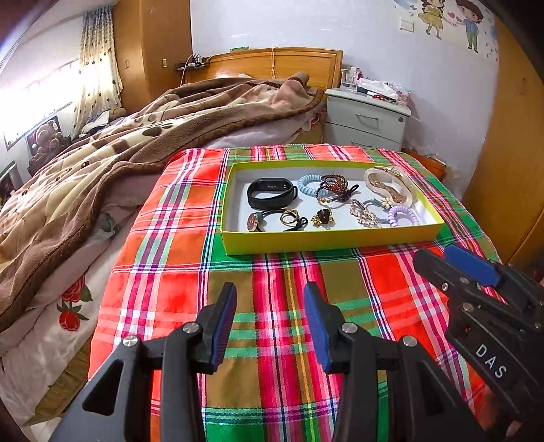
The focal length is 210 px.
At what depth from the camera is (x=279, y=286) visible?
0.187m

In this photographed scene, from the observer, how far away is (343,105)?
76.4 cm

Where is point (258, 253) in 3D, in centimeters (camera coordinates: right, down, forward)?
(-1.1, 2.0, 21.2)

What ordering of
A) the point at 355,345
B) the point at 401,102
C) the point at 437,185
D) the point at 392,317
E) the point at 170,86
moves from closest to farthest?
the point at 355,345 < the point at 392,317 < the point at 437,185 < the point at 401,102 < the point at 170,86

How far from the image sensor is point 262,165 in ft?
0.979

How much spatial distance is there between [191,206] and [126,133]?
784 mm

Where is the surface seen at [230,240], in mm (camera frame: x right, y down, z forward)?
(-37, 6, 198)

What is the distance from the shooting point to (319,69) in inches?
38.12

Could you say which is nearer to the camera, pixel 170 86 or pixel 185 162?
pixel 185 162

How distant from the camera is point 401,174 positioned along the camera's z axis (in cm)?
25.8

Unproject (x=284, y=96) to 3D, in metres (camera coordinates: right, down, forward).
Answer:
(0.067, -0.599, 0.769)

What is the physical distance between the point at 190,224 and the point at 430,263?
25.0 centimetres

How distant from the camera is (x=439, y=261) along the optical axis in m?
0.098

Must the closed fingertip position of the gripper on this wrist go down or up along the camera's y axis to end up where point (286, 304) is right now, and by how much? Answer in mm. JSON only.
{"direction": "down", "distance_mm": 27}

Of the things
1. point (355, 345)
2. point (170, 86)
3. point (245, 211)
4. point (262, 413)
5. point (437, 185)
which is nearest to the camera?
point (355, 345)

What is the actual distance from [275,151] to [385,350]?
1.264ft

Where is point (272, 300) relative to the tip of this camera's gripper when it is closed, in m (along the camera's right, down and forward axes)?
(0.003, 0.024, 0.047)

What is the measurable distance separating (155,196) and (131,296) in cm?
17.7

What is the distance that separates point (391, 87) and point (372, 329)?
1.192 metres

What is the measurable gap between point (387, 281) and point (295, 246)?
103mm

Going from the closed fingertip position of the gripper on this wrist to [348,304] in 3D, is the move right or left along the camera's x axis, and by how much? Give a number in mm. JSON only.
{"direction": "right", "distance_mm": 72}

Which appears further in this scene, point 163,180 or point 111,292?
point 163,180

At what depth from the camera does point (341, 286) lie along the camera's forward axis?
0.184m

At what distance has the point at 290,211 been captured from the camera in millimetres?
251

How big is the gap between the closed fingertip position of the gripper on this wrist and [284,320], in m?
0.053

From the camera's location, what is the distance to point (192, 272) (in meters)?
0.194
